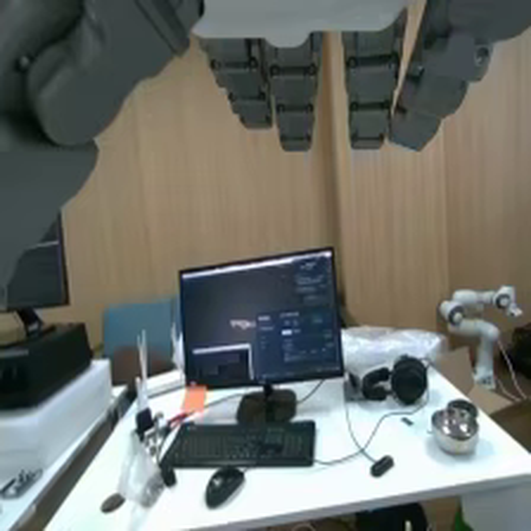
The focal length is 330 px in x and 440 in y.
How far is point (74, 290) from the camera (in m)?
2.852
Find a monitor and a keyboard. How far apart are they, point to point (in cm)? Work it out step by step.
Monitor: pixel (266, 323), depth ≈ 111.0 cm
Keyboard: pixel (278, 444), depth ≈ 94.0 cm
Gap in the image plane ≈ 24.4 cm
Depth gap = 111.0 − 94.0 = 17.0 cm
Total distance = √(gap in the image plane² + depth gap²) = √(24.4² + 17.0²) = 29.7 cm
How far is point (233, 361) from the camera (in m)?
1.121
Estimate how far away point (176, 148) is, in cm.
276.2
